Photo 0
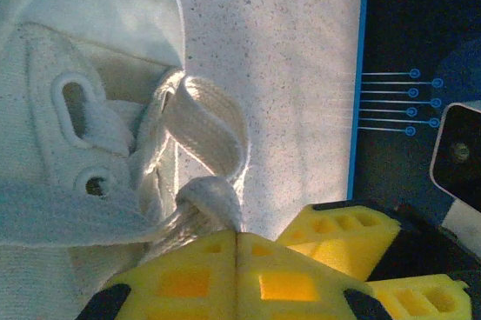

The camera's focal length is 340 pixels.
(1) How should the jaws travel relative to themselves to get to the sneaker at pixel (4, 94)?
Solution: The sneaker at pixel (4, 94) is 6.5 cm left, 3.8 cm up and 1.9 cm forward.
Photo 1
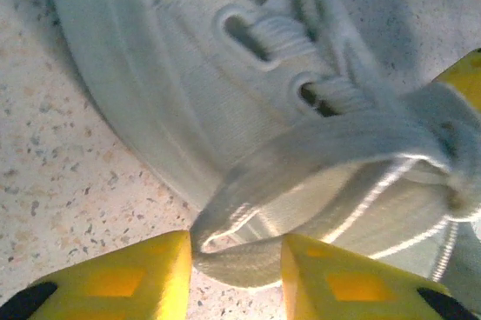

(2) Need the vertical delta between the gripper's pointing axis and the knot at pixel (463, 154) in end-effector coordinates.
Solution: About 2.5 cm up.
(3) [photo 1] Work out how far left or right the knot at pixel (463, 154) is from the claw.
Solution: 6.2 cm right, more or less.
